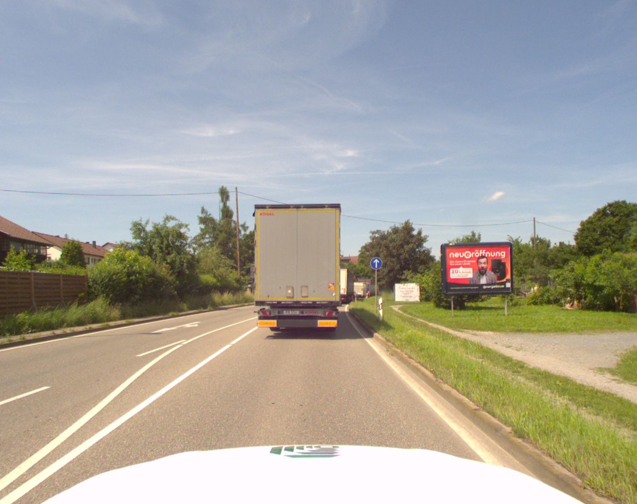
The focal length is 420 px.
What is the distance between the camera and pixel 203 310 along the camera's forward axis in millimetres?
25762

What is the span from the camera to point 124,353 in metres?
9.69

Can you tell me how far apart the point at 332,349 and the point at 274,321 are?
271 cm

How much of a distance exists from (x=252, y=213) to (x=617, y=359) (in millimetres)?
10396

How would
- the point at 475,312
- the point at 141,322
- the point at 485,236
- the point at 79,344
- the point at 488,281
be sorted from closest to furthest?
1. the point at 79,344
2. the point at 141,322
3. the point at 488,281
4. the point at 475,312
5. the point at 485,236

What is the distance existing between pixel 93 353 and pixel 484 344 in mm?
11453

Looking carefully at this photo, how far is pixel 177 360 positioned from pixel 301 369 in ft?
9.23

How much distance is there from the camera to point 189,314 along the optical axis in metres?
23.5

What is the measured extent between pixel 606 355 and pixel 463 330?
21.5 ft

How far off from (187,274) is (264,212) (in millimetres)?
16631

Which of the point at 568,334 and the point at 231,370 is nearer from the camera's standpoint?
the point at 231,370

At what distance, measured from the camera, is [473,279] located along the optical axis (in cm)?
2380

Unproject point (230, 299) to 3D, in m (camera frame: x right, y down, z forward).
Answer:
(-7.73, 4.06, 36.02)

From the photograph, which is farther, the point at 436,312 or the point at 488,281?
the point at 436,312

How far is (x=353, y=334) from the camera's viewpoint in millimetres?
13833

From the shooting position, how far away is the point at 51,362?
845cm

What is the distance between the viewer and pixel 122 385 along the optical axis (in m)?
6.49

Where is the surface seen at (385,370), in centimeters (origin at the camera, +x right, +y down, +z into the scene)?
(119, 214, 765)

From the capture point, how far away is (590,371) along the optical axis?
9.17m

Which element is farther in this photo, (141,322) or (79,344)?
(141,322)

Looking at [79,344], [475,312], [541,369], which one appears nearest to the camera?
[541,369]

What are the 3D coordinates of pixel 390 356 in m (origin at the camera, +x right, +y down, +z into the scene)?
(1.55, 2.29, 9.34)

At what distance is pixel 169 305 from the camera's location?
82.4ft
